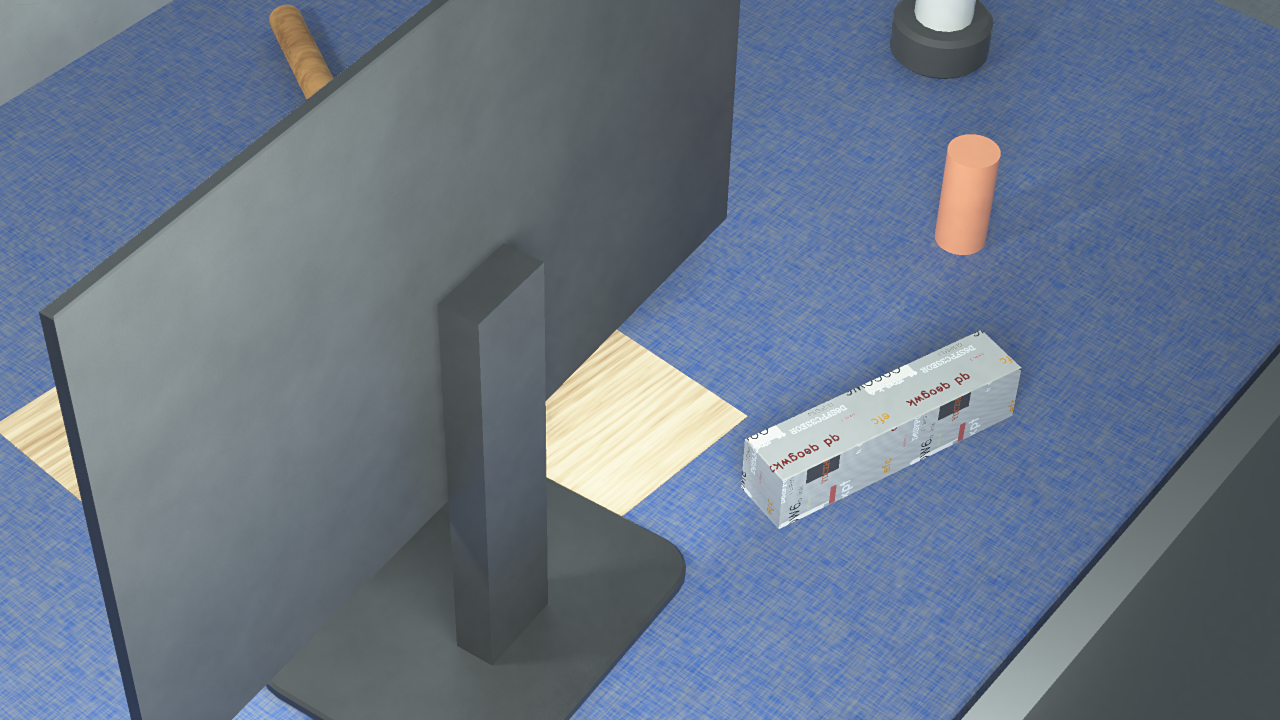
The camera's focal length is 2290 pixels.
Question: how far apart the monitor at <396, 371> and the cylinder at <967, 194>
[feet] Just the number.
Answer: 1.8

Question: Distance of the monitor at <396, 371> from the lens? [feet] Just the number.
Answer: 3.7

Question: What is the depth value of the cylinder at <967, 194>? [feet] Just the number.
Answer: 5.1

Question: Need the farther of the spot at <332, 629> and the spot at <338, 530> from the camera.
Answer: spot at <332, 629>

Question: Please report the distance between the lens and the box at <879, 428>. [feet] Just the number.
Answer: 4.6

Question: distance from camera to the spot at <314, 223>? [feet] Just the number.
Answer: 3.3

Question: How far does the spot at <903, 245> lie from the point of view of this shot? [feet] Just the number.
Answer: 5.2

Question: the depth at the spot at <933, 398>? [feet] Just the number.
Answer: 4.6

